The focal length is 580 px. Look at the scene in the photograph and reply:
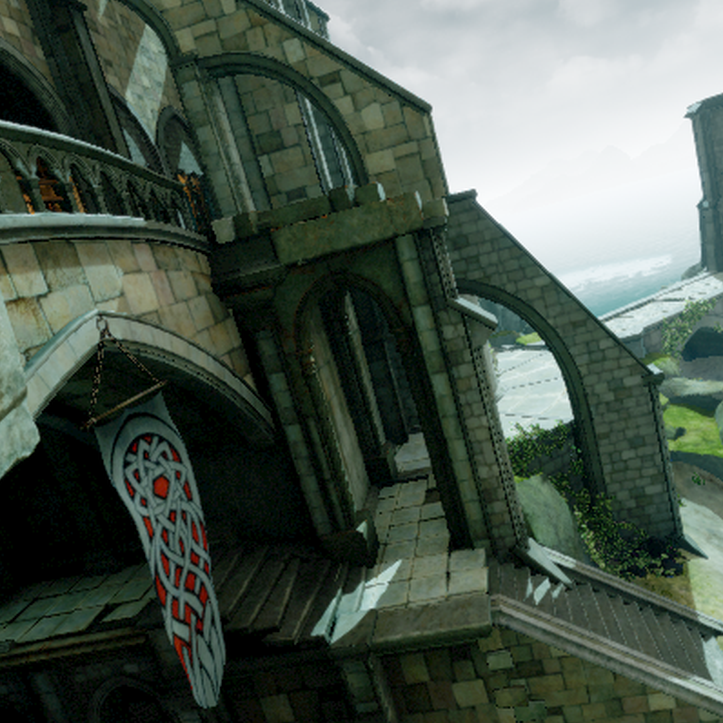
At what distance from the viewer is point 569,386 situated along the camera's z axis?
15.8 meters

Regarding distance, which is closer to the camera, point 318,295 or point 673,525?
point 318,295

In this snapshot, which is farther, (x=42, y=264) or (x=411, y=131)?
(x=411, y=131)

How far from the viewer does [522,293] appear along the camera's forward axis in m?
15.2

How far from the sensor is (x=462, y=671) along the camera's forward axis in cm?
1123

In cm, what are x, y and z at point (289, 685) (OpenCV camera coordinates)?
(-134, 629, 1168)

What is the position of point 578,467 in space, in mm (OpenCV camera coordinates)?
(6534, 3158, 16951)

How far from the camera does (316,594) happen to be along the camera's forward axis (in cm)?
1239

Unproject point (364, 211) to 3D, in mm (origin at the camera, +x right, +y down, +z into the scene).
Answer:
(94, -2958, 11371)

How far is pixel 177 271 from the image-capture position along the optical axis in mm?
11049

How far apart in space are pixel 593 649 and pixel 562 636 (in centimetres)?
63

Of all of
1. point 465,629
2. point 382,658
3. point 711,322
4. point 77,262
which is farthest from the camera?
point 711,322

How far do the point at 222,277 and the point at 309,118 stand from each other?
9428mm

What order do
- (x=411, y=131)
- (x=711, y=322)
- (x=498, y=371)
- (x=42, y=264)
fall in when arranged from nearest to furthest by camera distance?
(x=42, y=264) < (x=411, y=131) < (x=498, y=371) < (x=711, y=322)

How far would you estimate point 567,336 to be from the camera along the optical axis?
15280 mm

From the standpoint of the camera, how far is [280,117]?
19.3 metres

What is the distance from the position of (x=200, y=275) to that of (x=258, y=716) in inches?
349

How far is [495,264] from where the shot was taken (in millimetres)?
15149

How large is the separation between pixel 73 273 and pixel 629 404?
1358cm

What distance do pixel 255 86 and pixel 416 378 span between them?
41.0ft

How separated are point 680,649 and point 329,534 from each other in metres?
7.90

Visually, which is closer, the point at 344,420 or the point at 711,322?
the point at 344,420

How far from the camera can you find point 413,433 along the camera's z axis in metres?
21.2
